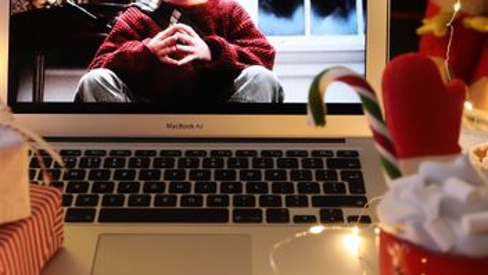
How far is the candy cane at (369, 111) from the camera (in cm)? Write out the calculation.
Endpoints: (307, 106), (401, 173)
Real span ~ 7.2 cm
Apparent span = sqrt((401 - 307)**2 + (173 - 106)**2) = 115 px
Focal length ~ 810 px
Distance from the camera = focal length * real span / apparent span = 810 * 7.2 / 115 = 50.7 cm
